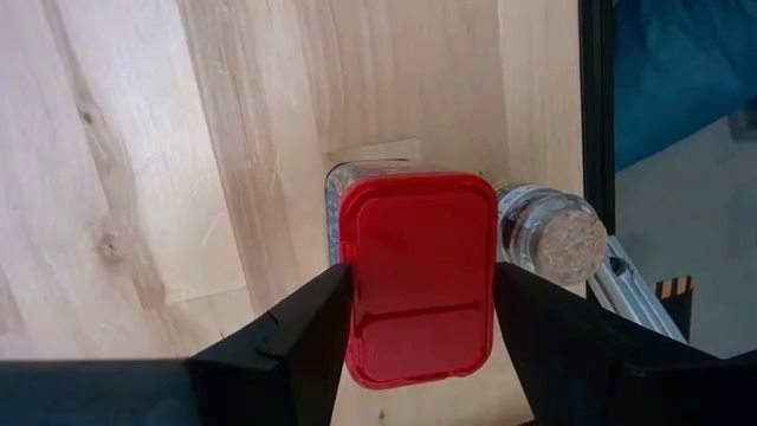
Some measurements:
**From the viewpoint of someone standing in front of the camera but facing away from the lens, on which side, right or left, does the round jar near (550, 232) sit relative to the red lid near (416, 218)?**
right

**Always grabbing the leftmost remaining item in view, which of the round jar near (550, 232) or the red lid near (416, 218) gets picked second?**
the round jar

